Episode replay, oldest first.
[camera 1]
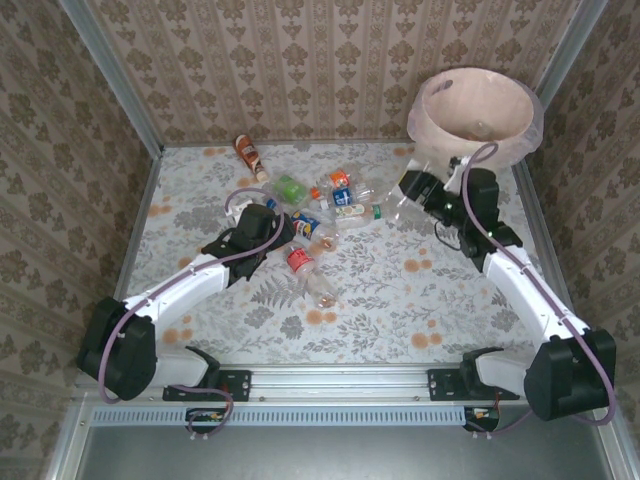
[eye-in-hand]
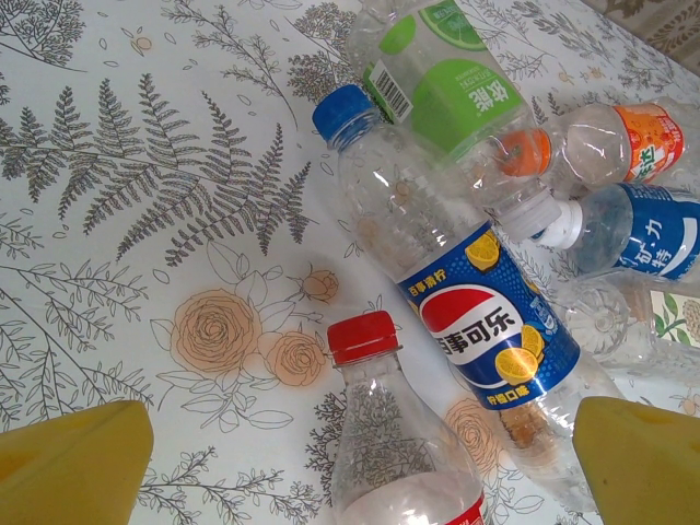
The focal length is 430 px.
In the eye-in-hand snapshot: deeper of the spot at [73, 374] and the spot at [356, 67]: the spot at [356, 67]
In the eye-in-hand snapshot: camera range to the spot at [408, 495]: 15.5 cm
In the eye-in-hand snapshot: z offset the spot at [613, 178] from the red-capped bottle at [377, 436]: 10.3 cm
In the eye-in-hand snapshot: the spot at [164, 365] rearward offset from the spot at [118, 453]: 10.6 cm
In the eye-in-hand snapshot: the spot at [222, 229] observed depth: 21.5 cm
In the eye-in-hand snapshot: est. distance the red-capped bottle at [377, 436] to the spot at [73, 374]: 12.9 cm
